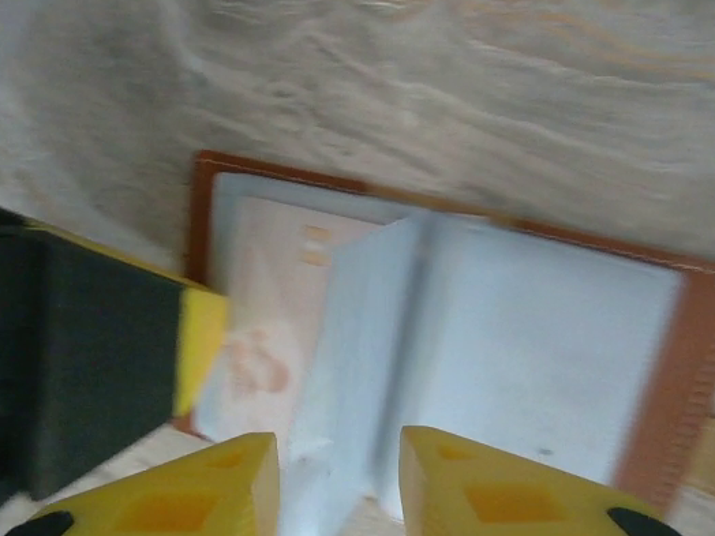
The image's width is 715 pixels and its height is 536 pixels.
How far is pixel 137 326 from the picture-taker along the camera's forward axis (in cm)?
12.6

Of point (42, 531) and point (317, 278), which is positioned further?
point (317, 278)

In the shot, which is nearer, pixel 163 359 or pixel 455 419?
pixel 163 359

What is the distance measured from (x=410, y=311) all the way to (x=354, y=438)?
0.046m

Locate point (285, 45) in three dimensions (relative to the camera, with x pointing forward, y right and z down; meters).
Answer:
(0.157, -0.022, -0.067)

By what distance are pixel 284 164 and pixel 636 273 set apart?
0.105 m

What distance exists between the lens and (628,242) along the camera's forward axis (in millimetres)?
142

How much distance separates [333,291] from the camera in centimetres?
16.1

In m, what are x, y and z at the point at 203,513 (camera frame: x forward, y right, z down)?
(0.069, -0.020, 0.032)

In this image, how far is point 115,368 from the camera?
4.85 inches

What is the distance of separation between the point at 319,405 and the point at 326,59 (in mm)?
105

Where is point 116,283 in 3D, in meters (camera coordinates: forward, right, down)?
(0.120, -0.055, 0.003)

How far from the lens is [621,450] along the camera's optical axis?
149 mm

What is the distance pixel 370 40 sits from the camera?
14.9 cm

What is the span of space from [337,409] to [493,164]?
85 mm

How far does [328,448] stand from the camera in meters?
0.165

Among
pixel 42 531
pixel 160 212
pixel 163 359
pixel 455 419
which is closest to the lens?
pixel 42 531

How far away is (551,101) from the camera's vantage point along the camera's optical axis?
5.51 inches

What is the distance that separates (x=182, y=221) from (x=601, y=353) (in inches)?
5.38

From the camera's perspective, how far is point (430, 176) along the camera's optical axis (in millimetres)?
154

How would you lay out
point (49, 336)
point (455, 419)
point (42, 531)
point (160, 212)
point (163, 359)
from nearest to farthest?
point (42, 531)
point (49, 336)
point (163, 359)
point (455, 419)
point (160, 212)

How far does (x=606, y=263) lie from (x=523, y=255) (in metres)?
0.022

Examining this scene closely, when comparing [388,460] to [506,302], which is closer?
[506,302]
